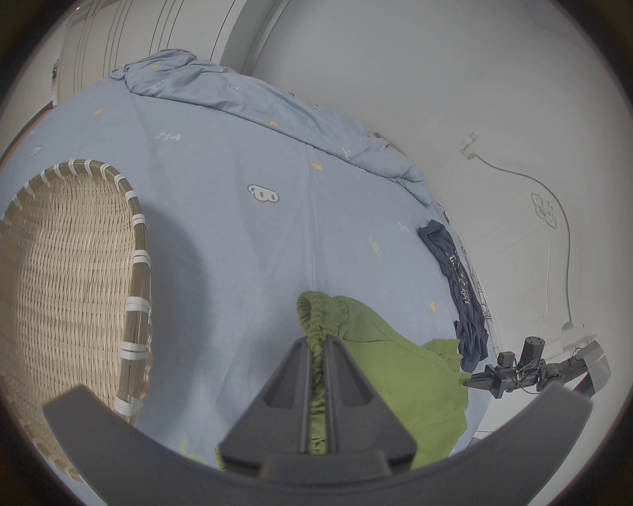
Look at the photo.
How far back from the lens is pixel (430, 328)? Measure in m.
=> Pixel (430, 328) is at a depth of 0.319 metres.
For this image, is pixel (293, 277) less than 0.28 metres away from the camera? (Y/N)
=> Y
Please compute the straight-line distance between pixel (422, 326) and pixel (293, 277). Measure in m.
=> The distance separating pixel (422, 326) and pixel (293, 277) is roughly 0.292 metres.
